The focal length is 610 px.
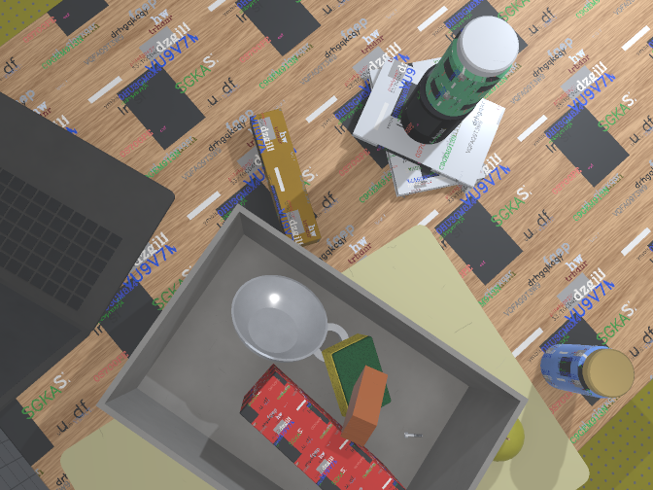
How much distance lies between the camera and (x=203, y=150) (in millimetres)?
848

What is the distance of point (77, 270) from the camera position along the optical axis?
0.796m

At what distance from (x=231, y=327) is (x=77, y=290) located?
0.685ft

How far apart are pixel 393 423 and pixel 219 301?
282 mm

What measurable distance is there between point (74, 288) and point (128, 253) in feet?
0.274

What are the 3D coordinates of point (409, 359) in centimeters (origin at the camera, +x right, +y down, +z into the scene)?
(11.1, 15.4, 83.6)

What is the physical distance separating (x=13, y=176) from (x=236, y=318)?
1.181 feet

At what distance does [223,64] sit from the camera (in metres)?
0.867

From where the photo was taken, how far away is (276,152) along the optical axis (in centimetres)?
81.8

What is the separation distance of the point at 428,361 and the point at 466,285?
118 mm

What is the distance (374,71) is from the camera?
2.866 feet

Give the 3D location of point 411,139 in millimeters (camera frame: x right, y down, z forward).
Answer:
(117, -145, 856)

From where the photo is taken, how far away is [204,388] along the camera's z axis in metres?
0.802

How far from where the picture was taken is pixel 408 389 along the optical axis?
0.830 metres

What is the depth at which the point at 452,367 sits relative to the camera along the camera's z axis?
30.37 inches

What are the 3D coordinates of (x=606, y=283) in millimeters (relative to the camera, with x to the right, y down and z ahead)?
(391, 54, 882)

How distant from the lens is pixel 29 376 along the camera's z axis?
2.194ft

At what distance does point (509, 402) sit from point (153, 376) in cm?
44.3
